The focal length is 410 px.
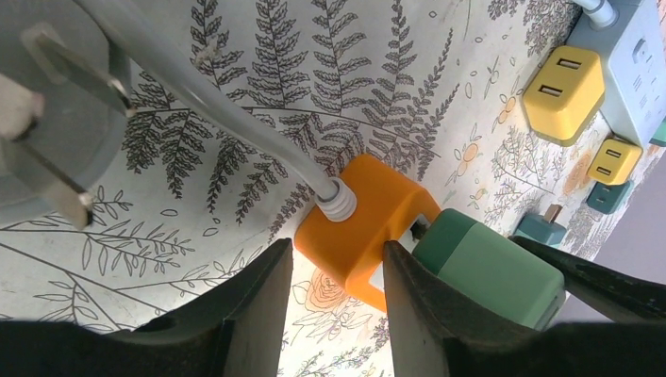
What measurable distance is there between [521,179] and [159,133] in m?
0.256

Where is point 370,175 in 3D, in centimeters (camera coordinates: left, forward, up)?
(-1.4, 15.3, 0.5)

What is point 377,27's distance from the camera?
0.457 feet

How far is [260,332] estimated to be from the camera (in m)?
0.093

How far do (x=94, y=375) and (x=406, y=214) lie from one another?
0.120 meters

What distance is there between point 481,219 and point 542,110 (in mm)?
84

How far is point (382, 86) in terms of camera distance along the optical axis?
154 mm

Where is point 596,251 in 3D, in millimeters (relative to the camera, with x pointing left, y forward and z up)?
(-433, 647, -103)

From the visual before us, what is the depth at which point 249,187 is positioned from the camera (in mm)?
136

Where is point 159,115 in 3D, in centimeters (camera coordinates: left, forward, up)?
(4.5, 10.7, 1.9)

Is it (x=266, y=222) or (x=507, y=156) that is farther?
(x=507, y=156)

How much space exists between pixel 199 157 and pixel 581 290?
12.3cm

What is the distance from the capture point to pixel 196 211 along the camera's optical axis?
0.417ft

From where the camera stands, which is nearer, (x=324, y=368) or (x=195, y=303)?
(x=195, y=303)

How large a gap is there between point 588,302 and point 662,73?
0.262 m

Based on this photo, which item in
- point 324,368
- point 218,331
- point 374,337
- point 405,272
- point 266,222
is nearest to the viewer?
point 218,331

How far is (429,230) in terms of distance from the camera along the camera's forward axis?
14.3 cm

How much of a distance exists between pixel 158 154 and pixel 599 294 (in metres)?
0.133

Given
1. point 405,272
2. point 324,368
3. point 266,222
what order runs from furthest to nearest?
point 324,368 > point 266,222 > point 405,272

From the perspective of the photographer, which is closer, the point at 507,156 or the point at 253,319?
the point at 253,319

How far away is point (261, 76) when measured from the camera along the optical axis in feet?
0.394

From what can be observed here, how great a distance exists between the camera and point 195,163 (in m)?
0.119

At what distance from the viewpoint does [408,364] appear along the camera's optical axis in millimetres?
89
